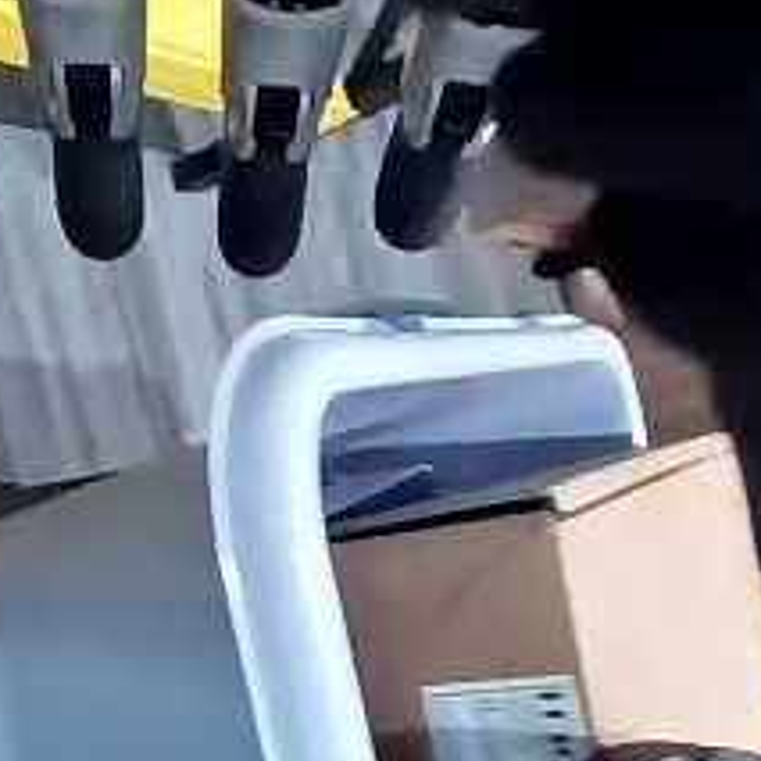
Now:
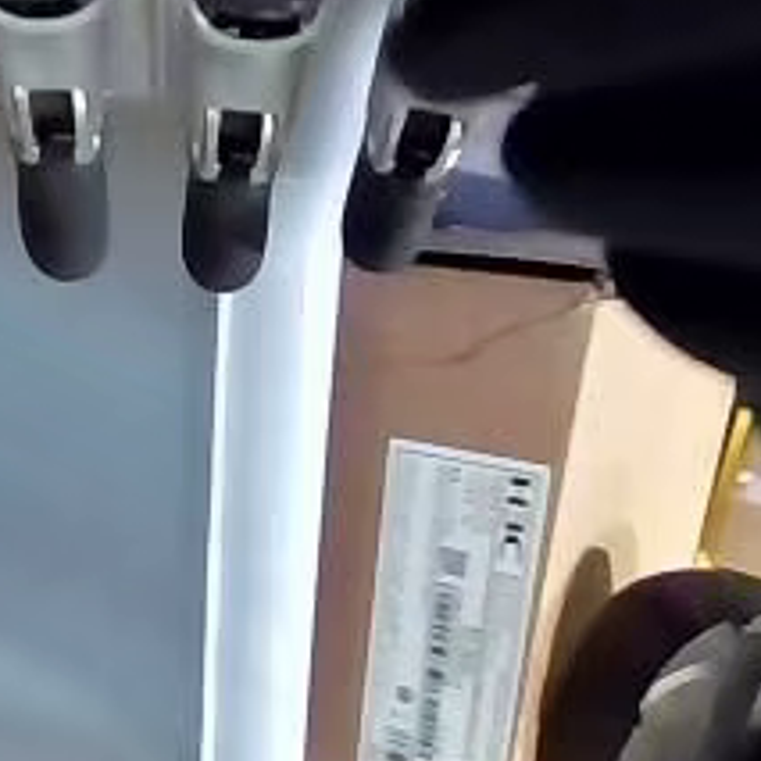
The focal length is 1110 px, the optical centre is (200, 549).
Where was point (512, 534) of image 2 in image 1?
[560, 746]
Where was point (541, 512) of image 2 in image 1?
[578, 718]
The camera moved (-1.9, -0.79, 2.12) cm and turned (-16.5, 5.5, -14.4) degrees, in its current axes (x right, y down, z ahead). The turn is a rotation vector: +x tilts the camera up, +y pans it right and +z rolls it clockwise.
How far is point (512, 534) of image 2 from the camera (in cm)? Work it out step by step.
Match in image 1: (560, 746)
Lens distortion: small
Without the rotation = (560, 746) rotated by (16.5, -5.5, 14.4) degrees = (422, 493)
Disparity in x = 422 - 512 = -90 px
Pixels from centre = 422 - 200 = 222 px
Depth = (focal length · move right - pixels from centre · move ahead) / disparity = (1110 · (-1.9) - 222 · 2.12) / (-90) = (-2109 - 470.64) / (-90) = -2579.64 / (-90) = 28.7 cm
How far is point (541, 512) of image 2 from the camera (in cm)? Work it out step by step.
Match in image 1: (578, 718)
Lens distortion: small
Without the rotation = (578, 718) rotated by (16.5, -5.5, 14.4) degrees = (447, 472)
Disparity in x = 447 - 541 = -94 px
Pixels from centre = 447 - 200 = 247 px
Depth = (focal length · move right - pixels from centre · move ahead) / disparity = (1110 · (-1.9) - 247 · 2.12) / (-94) = (-2109 - 523.64) / (-94) = -2632.64 / (-94) = 28.0 cm
